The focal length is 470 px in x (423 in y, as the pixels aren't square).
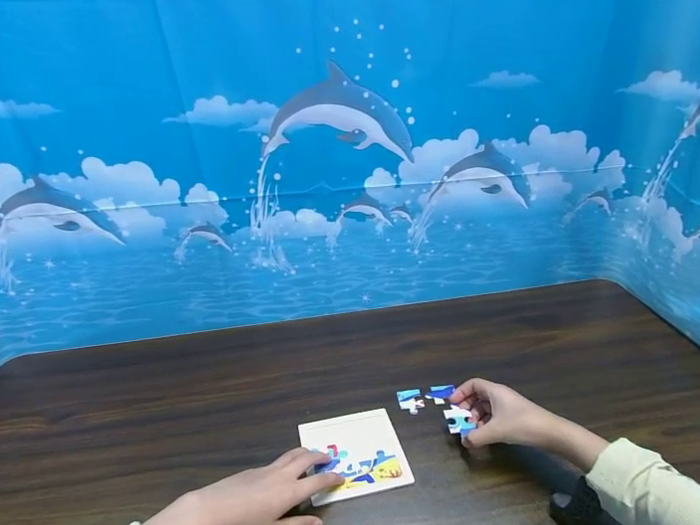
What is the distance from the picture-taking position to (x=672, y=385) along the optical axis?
2.006ft

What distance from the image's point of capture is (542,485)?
1.604ft

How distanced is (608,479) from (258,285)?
506 millimetres

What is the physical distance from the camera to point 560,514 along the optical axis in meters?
0.445

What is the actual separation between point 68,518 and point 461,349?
513 millimetres

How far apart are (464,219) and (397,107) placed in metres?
0.215

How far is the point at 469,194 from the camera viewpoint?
2.244 ft

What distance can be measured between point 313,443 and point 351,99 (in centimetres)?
46.4

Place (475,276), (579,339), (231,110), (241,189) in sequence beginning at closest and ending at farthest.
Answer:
1. (231,110)
2. (241,189)
3. (579,339)
4. (475,276)

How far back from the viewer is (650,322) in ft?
2.365

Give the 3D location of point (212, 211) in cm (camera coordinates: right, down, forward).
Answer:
(-19.0, -7.9, 64.0)

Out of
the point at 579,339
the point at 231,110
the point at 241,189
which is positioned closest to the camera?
the point at 231,110

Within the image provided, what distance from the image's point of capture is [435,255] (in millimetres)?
737

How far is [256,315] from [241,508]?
1.237ft

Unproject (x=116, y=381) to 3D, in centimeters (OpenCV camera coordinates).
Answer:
(-33.1, 18.8, 66.1)

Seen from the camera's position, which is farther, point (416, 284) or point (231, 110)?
point (416, 284)

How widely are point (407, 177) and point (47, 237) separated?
50.0cm

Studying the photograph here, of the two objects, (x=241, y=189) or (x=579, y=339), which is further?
(x=579, y=339)

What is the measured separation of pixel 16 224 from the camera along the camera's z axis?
607 millimetres

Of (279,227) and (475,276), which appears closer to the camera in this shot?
(279,227)

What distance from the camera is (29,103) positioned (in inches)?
20.76

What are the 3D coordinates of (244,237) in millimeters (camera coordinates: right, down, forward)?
(-151, -40, 669)

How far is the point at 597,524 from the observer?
0.431m
